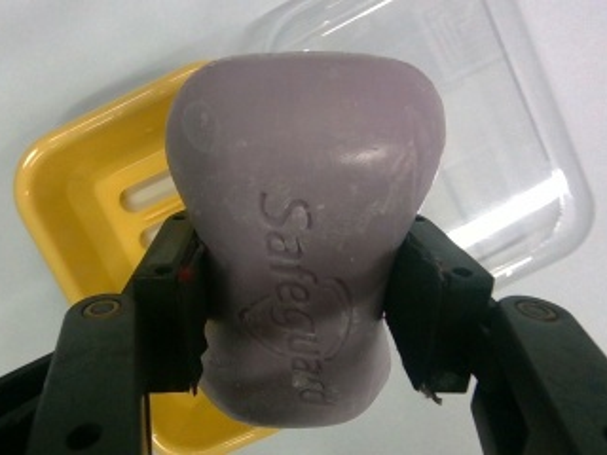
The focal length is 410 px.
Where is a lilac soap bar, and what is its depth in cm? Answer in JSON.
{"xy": [304, 131], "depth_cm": 7.1}
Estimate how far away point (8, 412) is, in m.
0.065
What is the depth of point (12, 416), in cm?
6.3
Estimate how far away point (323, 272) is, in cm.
8.0
